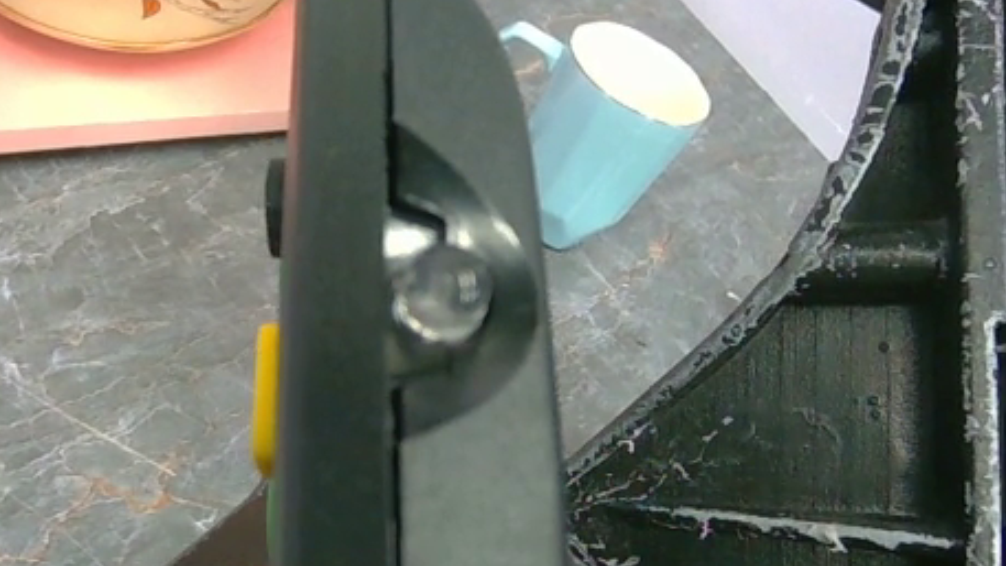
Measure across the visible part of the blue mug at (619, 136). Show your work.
Real size ≈ 10.1 cm
Edges: (595, 22), (634, 205)
Size in the image = √((634 - 595)² + (205 - 22)²) = 187 px
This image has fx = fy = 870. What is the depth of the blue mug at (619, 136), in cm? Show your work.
Depth = focal length · real size / size in the image = 870 · 10.1 / 187 = 47.0 cm
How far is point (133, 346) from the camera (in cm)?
37.5
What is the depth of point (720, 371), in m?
0.13
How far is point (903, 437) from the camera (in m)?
0.12
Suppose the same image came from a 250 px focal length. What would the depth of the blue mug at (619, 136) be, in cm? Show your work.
Depth = focal length · real size / size in the image = 250 · 10.1 / 187 = 13.5 cm
